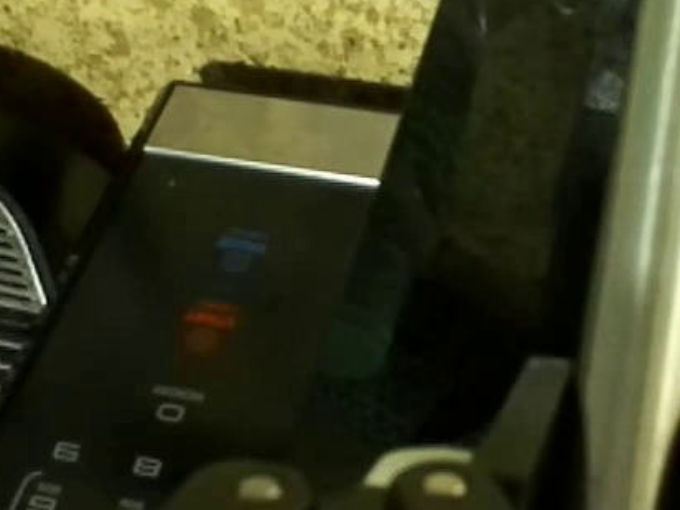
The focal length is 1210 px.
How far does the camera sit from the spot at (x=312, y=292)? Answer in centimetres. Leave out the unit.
28.6

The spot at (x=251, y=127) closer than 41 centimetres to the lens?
Yes.

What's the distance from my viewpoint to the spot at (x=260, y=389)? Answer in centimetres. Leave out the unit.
26.8

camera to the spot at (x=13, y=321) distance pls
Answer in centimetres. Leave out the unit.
38.3

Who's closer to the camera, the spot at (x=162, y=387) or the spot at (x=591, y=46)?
spot at (x=591, y=46)

